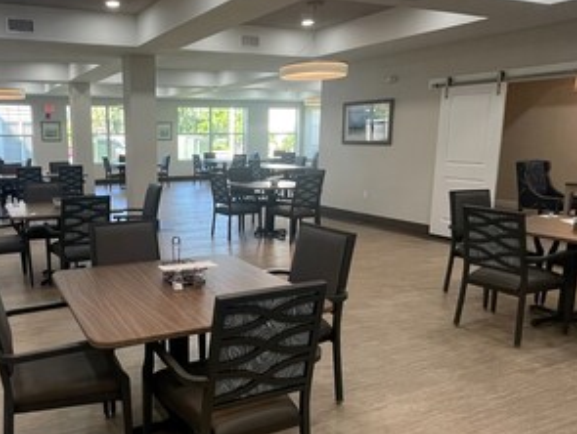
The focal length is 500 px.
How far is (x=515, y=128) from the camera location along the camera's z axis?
10.5 m

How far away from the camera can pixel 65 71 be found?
31.2 ft

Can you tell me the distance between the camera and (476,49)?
283 inches

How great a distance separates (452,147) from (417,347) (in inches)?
169

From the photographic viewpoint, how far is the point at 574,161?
9.77 meters

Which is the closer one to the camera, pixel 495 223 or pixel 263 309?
pixel 263 309

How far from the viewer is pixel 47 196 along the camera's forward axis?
553cm

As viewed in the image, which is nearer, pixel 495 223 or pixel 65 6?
pixel 495 223

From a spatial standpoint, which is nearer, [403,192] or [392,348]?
[392,348]

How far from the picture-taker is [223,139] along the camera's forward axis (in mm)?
16232

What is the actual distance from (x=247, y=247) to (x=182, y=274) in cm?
408

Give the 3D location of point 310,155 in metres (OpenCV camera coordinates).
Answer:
(0.45, -2.00, 16.97)

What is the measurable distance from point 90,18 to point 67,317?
4090mm

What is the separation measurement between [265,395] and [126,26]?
5880 mm

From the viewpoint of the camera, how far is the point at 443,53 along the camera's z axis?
24.9 feet

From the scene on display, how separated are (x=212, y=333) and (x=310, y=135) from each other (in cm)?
1620

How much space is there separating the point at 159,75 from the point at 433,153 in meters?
6.52

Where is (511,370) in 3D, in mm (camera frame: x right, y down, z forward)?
(1339, 982, 3520)

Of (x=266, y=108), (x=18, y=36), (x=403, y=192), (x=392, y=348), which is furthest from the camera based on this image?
(x=266, y=108)

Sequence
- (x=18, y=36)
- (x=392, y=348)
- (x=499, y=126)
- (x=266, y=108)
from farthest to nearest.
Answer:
(x=266, y=108) → (x=499, y=126) → (x=18, y=36) → (x=392, y=348)

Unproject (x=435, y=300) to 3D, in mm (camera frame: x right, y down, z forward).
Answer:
(1230, 760, 4874)

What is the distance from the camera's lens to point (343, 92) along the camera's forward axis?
367 inches

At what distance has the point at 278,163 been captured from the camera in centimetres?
1388
